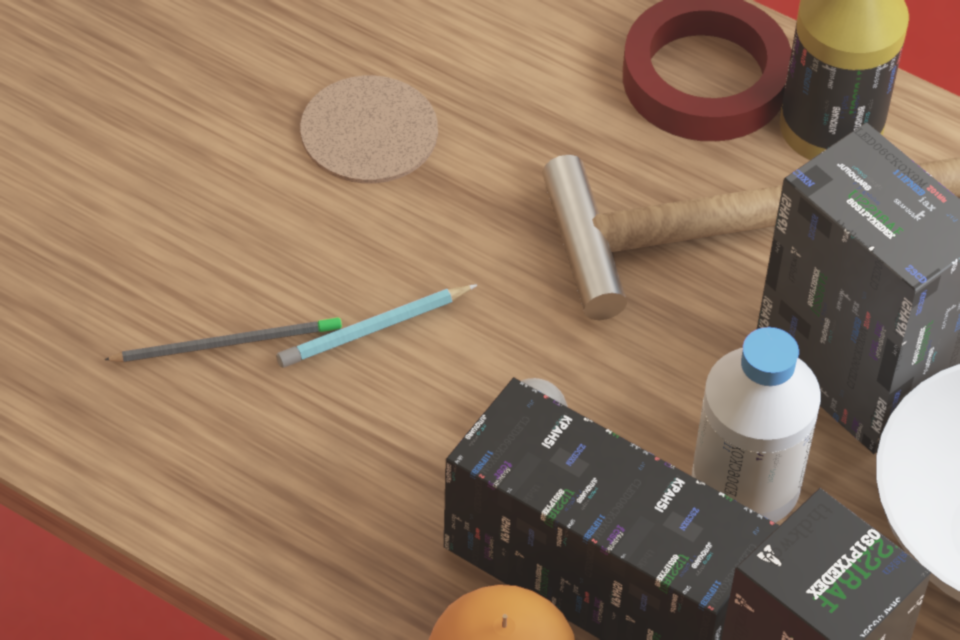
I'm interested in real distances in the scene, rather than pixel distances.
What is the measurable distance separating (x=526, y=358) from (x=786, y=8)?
1.11 metres

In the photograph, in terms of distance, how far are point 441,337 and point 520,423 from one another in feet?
0.53

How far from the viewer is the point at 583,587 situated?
1.45 m

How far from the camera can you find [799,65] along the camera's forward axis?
164.5 cm

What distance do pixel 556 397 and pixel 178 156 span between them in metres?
0.31

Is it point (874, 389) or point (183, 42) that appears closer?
point (874, 389)

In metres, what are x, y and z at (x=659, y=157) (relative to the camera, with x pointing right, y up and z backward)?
(0.114, 0.103, -1.692)

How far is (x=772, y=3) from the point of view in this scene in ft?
8.61

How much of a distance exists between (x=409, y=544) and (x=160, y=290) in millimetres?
236

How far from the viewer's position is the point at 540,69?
1735 millimetres

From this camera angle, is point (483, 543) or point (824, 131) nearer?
point (483, 543)

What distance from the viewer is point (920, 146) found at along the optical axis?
1703 mm

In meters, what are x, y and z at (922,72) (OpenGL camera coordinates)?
(0.428, 0.239, -2.574)

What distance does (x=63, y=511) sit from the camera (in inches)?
59.95

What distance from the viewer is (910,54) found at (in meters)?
2.59

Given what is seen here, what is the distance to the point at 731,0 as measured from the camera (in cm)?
174.3

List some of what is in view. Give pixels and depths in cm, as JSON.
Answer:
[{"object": "pencil", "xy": [369, 326], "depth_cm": 159.6}]
